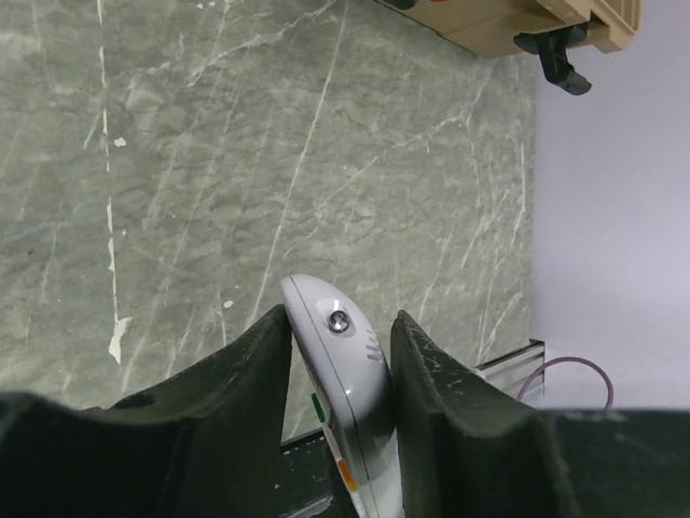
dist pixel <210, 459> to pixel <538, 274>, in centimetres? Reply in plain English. From pixel <210, 459> to pixel <538, 274> it is 74.6 cm.
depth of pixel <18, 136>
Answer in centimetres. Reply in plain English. Seen from the camera, pixel <18, 136> lies at a depth of 28.3 cm.
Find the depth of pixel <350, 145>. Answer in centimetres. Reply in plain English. The z-distance from the camera to pixel <350, 145> is 45.7 cm.
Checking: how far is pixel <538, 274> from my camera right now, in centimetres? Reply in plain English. Measured from the camera, pixel <538, 274> is 73.6 cm away.
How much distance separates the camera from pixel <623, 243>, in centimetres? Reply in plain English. The z-distance from the camera to pixel <623, 243> is 64.0 cm.
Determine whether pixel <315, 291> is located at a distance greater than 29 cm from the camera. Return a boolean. false
